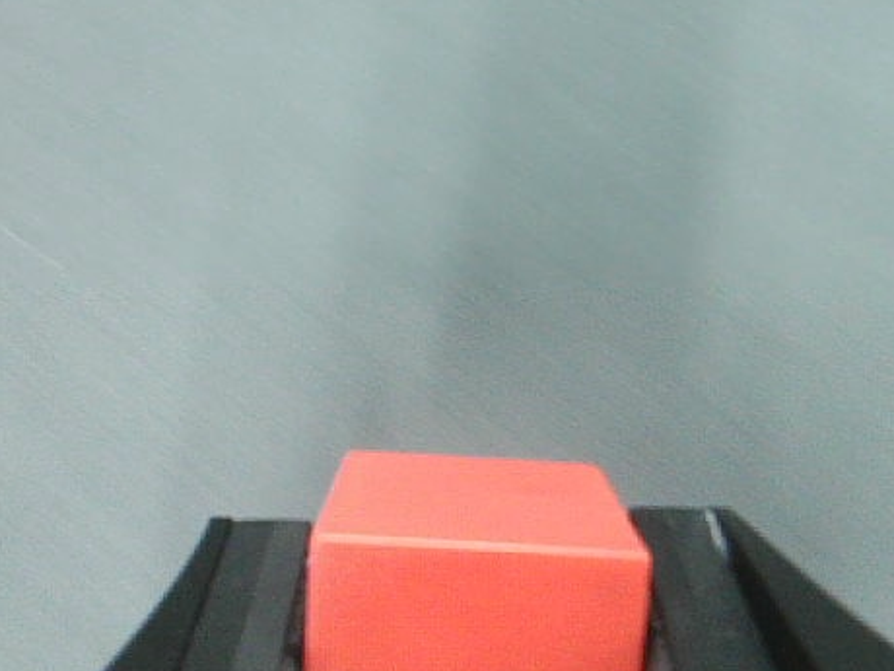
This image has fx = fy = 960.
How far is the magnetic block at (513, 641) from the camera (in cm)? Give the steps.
Real size ≈ 3.5 cm
Opposite edges: (305, 632), (641, 647)
Size in the image = √((641 − 305)² + (647 − 632)²) = 336 px
Depth = focal length × real size ÷ size in the image = 960 × 3.5 ÷ 336 = 10.0 cm
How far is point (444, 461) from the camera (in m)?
0.127
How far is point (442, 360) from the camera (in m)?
0.231
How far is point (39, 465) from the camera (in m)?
0.225
